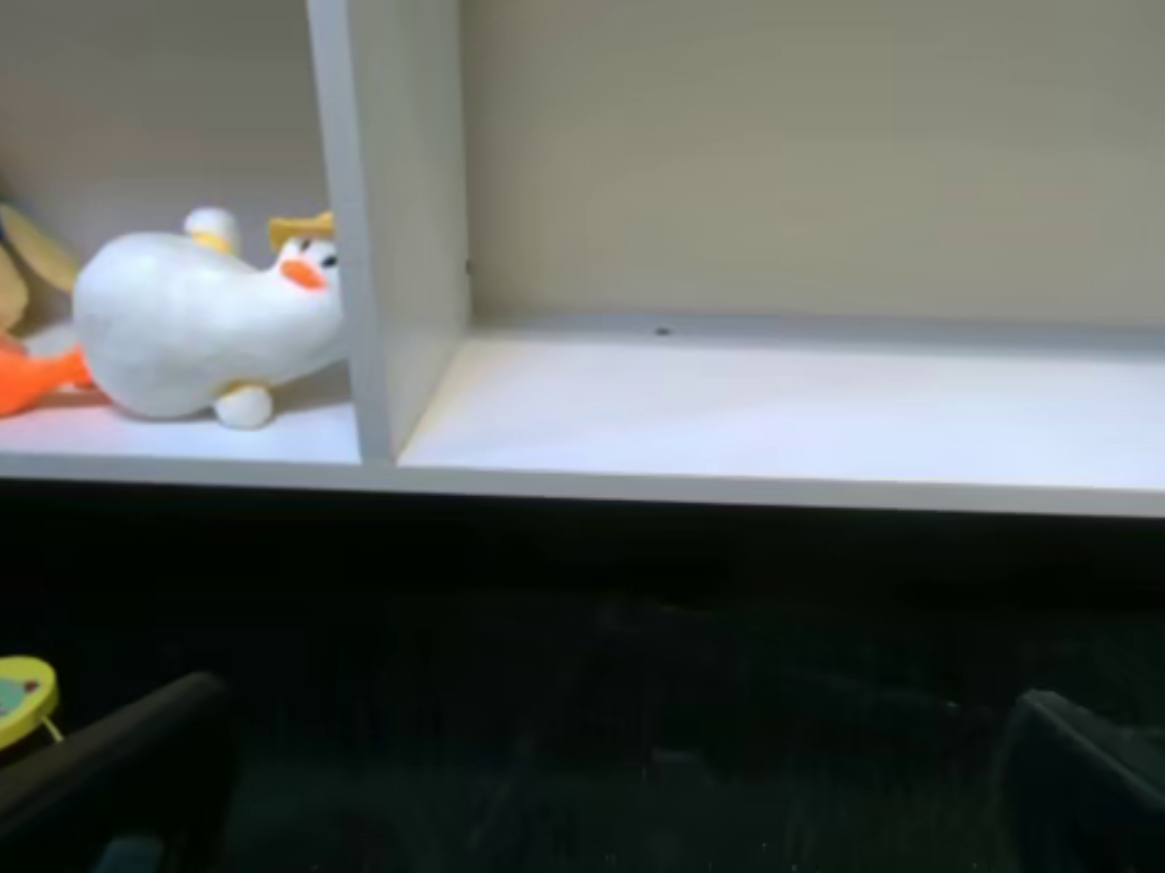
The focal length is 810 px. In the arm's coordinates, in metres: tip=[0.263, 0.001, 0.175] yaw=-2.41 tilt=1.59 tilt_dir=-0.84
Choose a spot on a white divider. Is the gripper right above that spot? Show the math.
White divider: at (391, 221)
Where the gripper would land: below the picture
Error right in the picture ≈ -0.090 m
Error up in the picture ≈ 0.232 m
Picture right, in the arm's axes = (cos(yaw), sin(yaw)) = (cos(-2.41), sin(-2.41)) = (-0.744, -0.668)
Picture up, in the arm's axes = (-sin(yaw), cos(yaw)) = (0.668, -0.744)
Move = error right * picture right + error up * picture up = -0.090 * (-0.744, -0.668) + 0.232 * (0.668, -0.744) = (0.222, -0.112) m
New position = tip + move = (0.263, 0.001) + (0.222, -0.112) = (0.485, -0.111) m
Distance to move = sqrt(0.222^2 + (-0.112)^2) = 0.249 m
Lined up (within 0.02 m)? 0.249 >= 0.02, so no
